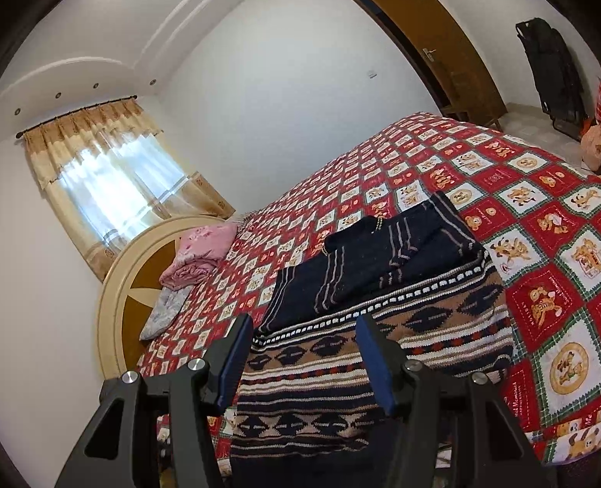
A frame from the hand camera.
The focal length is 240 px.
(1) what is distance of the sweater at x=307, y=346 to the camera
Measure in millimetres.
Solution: That's 395 millimetres.
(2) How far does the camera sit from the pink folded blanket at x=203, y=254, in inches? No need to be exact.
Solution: The pink folded blanket at x=203, y=254 sits about 56 inches away.
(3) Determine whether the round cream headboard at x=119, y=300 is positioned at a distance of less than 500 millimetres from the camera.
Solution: nope
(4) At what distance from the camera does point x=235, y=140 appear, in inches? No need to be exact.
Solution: It's about 93 inches away.
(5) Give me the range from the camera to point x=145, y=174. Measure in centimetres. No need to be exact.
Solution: I'd estimate 177 centimetres.
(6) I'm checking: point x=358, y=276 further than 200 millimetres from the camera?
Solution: yep
